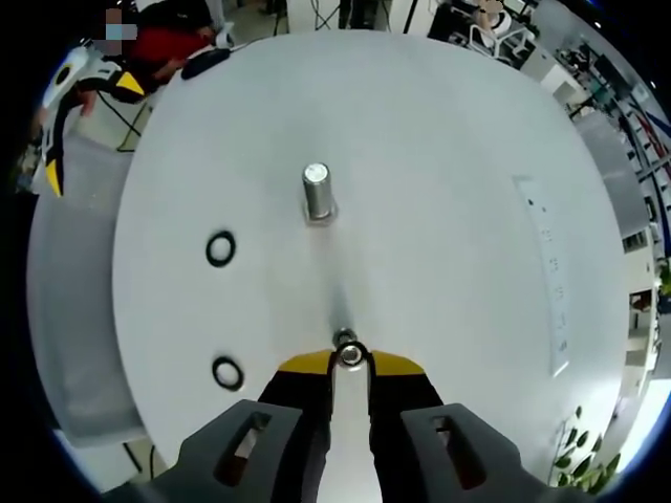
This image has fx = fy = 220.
[INFO] the small washer @ (351, 355) → point (484, 200) length: 23 centimeters
[INFO] closest between the small washer @ (351, 355) and point (420, 275): The small washer @ (351, 355)
[INFO] point (197, 412) depth (from camera): 15 centimeters
[INFO] nearest pick (point (506, 332), point (484, 200)): Point (506, 332)
